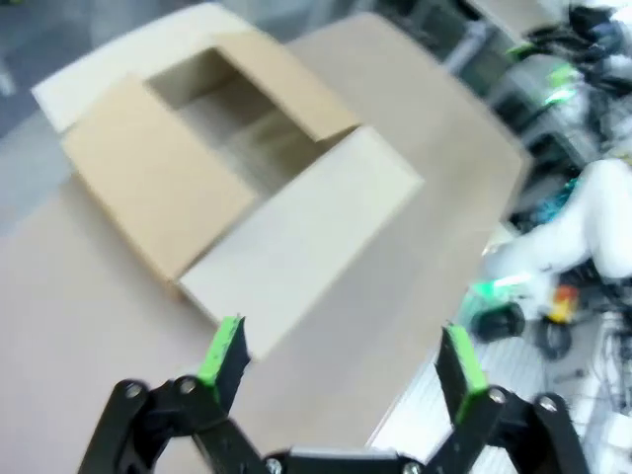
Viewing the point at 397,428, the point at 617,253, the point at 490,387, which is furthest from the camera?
the point at 397,428

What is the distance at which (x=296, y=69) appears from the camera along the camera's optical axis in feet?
1.660

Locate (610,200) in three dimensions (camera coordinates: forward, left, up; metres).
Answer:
(0.515, -0.564, 0.079)

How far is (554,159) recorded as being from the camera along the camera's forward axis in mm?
1755

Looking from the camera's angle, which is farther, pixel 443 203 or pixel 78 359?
pixel 443 203

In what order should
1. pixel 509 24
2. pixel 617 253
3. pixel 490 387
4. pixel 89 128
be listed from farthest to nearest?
1. pixel 509 24
2. pixel 617 253
3. pixel 89 128
4. pixel 490 387

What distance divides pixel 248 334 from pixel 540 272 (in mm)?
655

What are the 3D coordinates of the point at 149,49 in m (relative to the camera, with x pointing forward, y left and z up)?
(0.454, 0.255, 0.296)

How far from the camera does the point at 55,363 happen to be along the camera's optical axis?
36.1 cm

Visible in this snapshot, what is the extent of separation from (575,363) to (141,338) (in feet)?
3.402

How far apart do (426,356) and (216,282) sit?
356 millimetres

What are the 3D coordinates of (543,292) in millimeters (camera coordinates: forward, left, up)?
(737, -548, -121)

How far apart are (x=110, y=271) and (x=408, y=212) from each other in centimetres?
48.9

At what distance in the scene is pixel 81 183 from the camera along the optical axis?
0.458 m

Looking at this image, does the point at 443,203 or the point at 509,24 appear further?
the point at 509,24

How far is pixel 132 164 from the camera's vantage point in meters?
0.373

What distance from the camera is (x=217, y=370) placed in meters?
0.104

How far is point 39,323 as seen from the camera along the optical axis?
371 millimetres

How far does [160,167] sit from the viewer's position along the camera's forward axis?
37.8cm

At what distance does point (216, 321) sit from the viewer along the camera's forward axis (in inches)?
14.27

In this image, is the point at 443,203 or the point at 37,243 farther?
the point at 443,203

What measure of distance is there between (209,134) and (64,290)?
330 millimetres

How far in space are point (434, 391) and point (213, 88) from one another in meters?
0.730
